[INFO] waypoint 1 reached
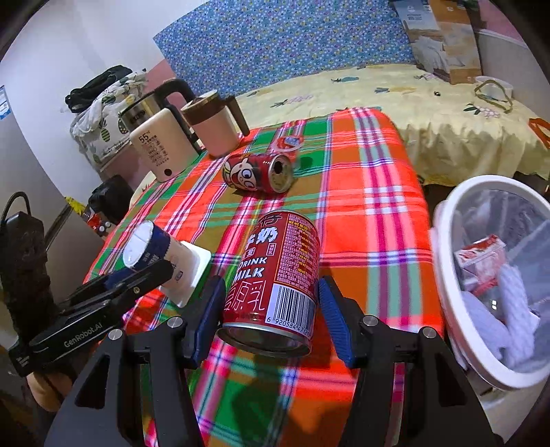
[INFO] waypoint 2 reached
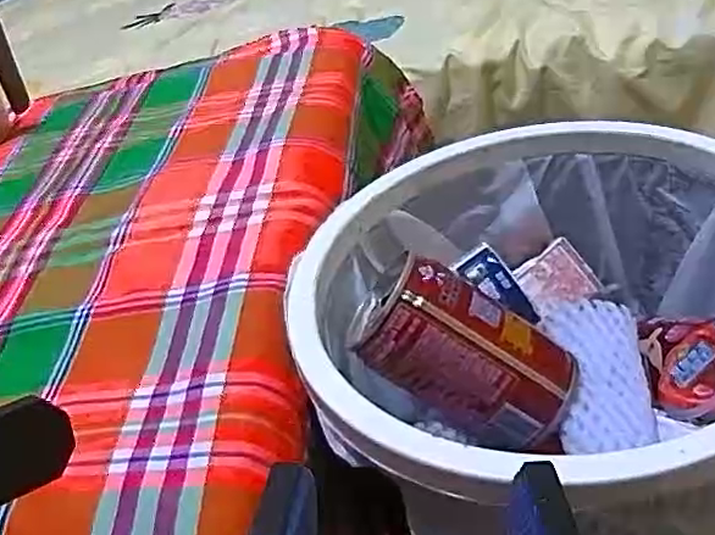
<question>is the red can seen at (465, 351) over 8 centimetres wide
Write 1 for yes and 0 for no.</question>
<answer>0</answer>
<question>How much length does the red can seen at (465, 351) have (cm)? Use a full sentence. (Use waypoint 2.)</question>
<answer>The estimated length of the red can seen at (465, 351) is 8.9 centimetres.</answer>
